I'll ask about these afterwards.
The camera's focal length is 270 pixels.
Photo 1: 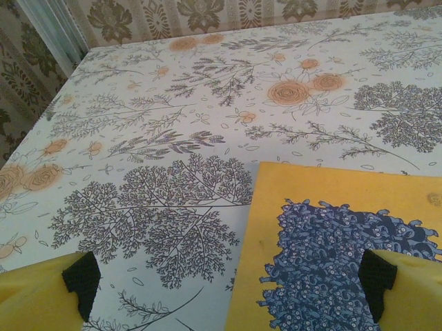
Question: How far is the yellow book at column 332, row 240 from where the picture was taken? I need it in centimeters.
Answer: 15.0 cm.

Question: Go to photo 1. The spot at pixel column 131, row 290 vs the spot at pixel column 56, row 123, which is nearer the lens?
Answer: The spot at pixel column 131, row 290.

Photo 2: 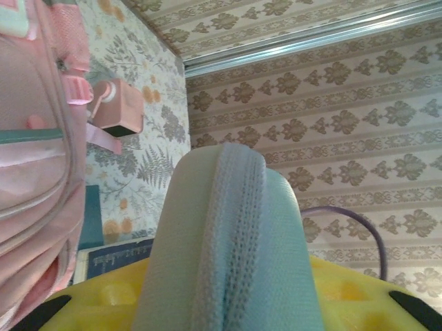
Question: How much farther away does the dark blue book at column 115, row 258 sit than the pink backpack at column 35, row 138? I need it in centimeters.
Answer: 17.8 cm.

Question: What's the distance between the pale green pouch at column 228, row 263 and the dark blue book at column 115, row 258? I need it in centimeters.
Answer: 38.8 cm.

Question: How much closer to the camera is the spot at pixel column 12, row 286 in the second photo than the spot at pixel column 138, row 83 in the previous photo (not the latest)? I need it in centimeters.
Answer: 12.3 cm.

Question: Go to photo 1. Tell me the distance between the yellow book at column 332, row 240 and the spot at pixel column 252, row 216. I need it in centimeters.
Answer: 4.7 cm.

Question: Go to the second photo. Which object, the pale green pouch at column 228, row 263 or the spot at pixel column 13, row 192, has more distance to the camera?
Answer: The spot at pixel column 13, row 192.

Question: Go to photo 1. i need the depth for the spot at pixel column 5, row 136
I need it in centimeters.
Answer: 32.4 cm.

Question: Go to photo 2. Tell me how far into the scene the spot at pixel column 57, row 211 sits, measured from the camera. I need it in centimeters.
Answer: 25.7 cm.

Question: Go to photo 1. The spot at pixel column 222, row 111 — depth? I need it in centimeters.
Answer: 26.1 cm.

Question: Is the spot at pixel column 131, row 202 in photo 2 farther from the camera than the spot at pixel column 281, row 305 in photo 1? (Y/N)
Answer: Y.

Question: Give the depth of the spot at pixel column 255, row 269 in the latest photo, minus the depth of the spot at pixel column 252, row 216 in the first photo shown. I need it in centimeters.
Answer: -10.5 cm.

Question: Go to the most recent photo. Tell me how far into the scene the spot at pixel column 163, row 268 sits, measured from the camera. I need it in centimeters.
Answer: 6.3 cm.

